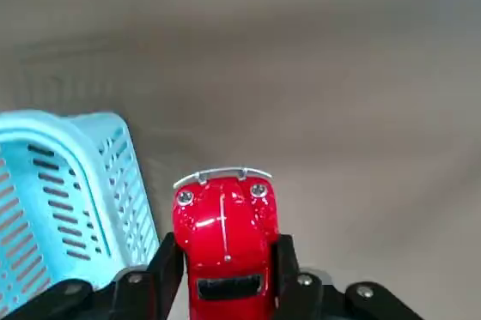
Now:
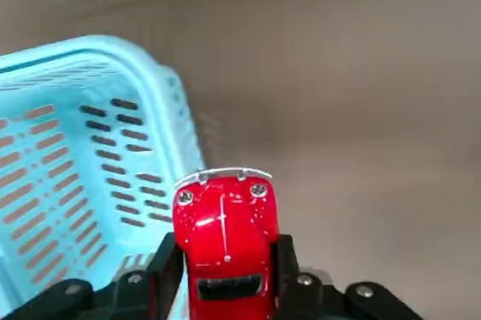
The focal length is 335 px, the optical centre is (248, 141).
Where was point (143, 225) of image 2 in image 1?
[89, 258]
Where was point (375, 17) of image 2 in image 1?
[310, 79]
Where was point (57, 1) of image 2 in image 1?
[5, 45]
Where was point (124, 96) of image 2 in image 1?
hidden
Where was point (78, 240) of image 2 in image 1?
[21, 277]
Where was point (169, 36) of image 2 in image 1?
[117, 85]
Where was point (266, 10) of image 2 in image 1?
[210, 67]
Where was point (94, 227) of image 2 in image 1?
[38, 262]
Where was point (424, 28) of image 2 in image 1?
[353, 91]
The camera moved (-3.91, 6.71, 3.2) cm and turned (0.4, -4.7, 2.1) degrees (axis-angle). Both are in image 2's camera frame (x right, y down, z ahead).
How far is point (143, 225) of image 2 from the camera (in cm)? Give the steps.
Match in image 1: (89, 258)
Lens distortion: small
With the camera's turn undone = (89, 258) rotated by (-0.4, 4.7, -2.1) degrees = (125, 262)
Parallax in y = 262 - 225 = 37 px
Pixels from centre = 262 - 141 = 121 px
Depth = (focal length * move down - pixels from centre * move ahead) / parallax = (335 * 6.71 - 121 * 3.2) / 37 = (2247.85 - 387.2) / 37 = 1860.65 / 37 = 50.3 cm
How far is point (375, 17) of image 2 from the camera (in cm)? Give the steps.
Match in image 1: (310, 79)
Lens distortion: small
With the camera's turn undone = (310, 79) rotated by (-0.4, 4.7, -2.1) degrees = (336, 78)
Parallax in y = 78 - 17 = 61 px
Pixels from centre = 78 - 141 = -63 px
Depth = (focal length * move down - pixels from centre * move ahead) / parallax = (335 * 6.71 - (-63) * 3.2) / 61 = (2247.85 - (-201.6)) / 61 = 2449.45 / 61 = 40.2 cm
